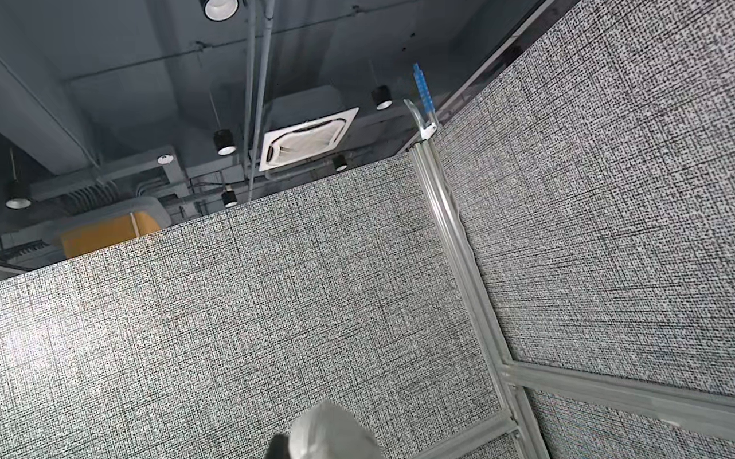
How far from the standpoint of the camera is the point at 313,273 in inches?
29.84

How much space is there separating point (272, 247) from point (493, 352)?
0.490 meters

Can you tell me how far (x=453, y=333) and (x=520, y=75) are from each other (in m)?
0.464

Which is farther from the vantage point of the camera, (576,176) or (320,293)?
(320,293)

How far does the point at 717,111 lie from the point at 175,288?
76.5 centimetres

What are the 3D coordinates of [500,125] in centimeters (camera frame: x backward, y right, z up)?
(-68.3, 21.0, 16.0)

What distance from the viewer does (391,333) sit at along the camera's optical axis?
0.785 m

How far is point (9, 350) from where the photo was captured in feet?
1.859

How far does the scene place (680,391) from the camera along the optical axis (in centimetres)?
54.7

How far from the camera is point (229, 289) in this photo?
0.701 meters

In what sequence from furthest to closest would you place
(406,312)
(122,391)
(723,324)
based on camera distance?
1. (406,312)
2. (122,391)
3. (723,324)

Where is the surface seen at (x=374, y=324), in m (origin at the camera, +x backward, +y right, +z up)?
(-0.778, 0.005, -0.177)

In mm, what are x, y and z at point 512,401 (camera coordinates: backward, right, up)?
(-813, 277, -321)

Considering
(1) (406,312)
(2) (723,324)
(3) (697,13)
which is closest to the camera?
(3) (697,13)

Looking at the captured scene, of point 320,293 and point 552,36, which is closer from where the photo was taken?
point 552,36

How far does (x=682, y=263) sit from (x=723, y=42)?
0.222 m

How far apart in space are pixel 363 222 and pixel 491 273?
0.270m

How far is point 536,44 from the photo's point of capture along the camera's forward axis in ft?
1.922

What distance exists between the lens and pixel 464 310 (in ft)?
2.759

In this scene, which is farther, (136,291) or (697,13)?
(136,291)

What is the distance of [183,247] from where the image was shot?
0.687m

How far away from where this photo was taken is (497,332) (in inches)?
32.54

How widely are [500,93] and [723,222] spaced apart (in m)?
0.320
